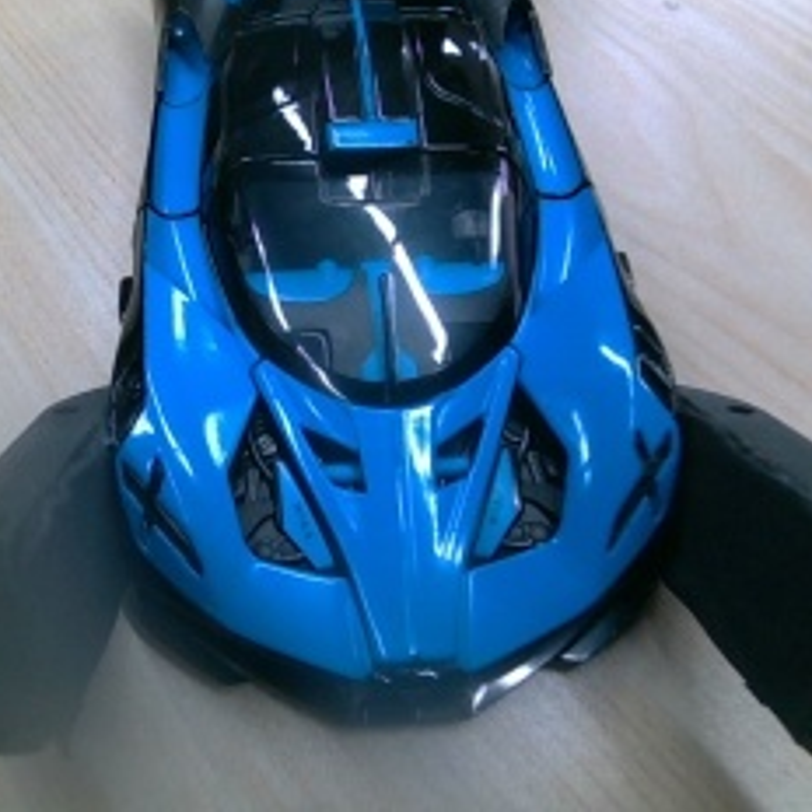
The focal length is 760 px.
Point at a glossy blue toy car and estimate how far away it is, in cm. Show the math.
Location: (393, 421)
Edges: (120, 346), (659, 346)
Size in the image = 659 - 120 = 539 px
Physical size ≈ 5.9 cm
Depth = focal length · physical size / size in the image = 760 · 5.9 / 539 = 8.3 cm
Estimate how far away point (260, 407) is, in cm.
7.9
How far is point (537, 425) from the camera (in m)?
0.078
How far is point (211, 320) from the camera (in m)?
0.083
